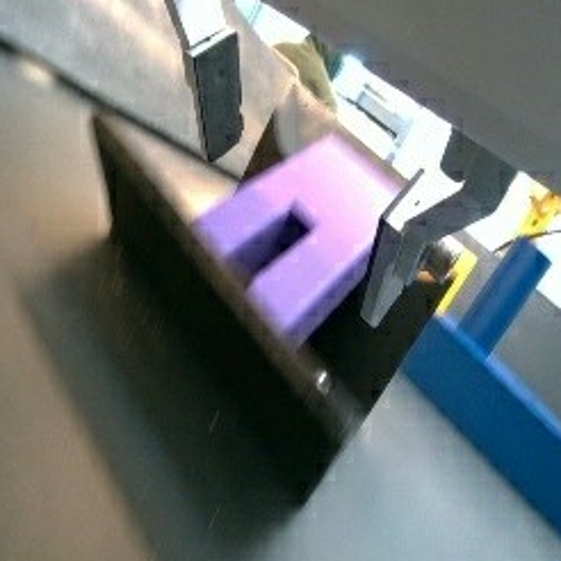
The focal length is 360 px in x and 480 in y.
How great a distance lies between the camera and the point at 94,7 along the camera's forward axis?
286 millimetres

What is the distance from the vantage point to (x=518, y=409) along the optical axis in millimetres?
297

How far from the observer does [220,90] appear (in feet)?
0.476

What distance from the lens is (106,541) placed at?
0.070 metres

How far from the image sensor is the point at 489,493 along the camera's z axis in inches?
9.85

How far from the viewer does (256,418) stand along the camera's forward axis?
4.64 inches

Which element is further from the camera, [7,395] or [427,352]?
[427,352]

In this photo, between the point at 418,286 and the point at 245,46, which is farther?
the point at 245,46

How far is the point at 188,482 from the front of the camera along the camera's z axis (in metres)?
0.093

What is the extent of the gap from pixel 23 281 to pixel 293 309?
3.29 inches

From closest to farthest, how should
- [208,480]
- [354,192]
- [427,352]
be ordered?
[208,480] < [354,192] < [427,352]

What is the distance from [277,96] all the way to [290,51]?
1.107 metres

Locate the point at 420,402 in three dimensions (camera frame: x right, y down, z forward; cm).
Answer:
(11.8, 7.7, 29.9)

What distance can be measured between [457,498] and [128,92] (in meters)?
0.338

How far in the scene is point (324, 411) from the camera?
87mm

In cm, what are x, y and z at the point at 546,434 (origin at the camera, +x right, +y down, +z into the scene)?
(21.7, 9.4, 29.2)

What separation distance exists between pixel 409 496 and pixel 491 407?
179 millimetres

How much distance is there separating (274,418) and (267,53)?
0.576 metres

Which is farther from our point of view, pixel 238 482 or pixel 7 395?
pixel 238 482

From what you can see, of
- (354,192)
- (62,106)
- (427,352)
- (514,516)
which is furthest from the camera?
(427,352)

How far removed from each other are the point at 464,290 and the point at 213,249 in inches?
21.29

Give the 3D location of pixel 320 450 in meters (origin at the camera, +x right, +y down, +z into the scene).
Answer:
(0.011, 0.035, 0.098)

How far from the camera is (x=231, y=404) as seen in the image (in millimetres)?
127
